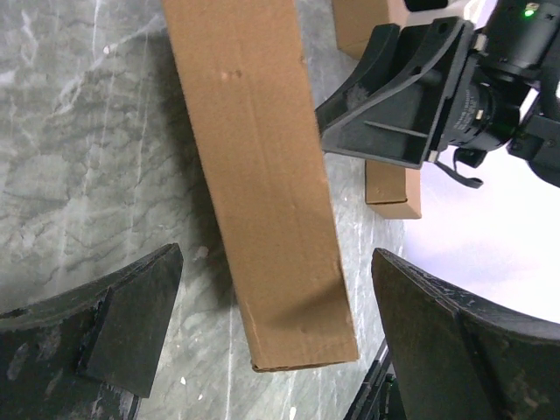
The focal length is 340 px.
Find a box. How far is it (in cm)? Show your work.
Position in the image: (241, 66)
Edge pixels: (209, 189), (325, 168)
Apparent size = √((325 − 209)² + (189 − 168)²) = 118 px
Actual size ≈ 5.1 cm
Depth = focal length × actual size / apparent size = 340 × 5.1 / 118 = 14.7 cm
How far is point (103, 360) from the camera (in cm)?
8.4
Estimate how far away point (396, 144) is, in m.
0.246
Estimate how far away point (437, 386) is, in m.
0.088
